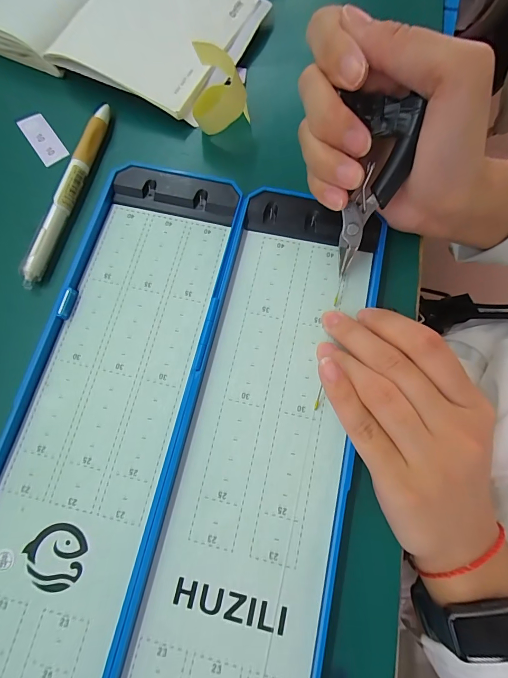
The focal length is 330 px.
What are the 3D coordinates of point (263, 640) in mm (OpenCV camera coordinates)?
(4, 136, 148)

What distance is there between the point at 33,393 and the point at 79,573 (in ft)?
0.307

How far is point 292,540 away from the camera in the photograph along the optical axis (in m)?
0.159

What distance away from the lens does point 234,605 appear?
15.2cm

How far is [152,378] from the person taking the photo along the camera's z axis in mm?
183

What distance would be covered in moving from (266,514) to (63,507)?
102 mm

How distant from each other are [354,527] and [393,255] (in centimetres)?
15.6

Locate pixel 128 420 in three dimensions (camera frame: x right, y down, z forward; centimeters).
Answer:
(-6.8, 4.4, 17.7)

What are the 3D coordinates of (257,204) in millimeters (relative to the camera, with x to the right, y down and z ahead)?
(2, -84, 206)

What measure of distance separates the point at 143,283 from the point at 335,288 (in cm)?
11.5

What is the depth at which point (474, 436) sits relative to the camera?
139 millimetres

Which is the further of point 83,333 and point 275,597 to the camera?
point 83,333

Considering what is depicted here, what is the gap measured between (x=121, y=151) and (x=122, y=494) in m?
0.220

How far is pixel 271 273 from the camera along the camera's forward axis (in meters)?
0.200

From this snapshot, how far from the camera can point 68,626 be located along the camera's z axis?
0.151 meters

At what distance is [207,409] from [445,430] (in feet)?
0.372

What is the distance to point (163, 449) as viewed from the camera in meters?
0.173

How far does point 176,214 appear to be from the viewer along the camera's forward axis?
8.35 inches

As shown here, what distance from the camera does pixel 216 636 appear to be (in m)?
0.150

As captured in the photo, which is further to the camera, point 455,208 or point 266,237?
point 266,237
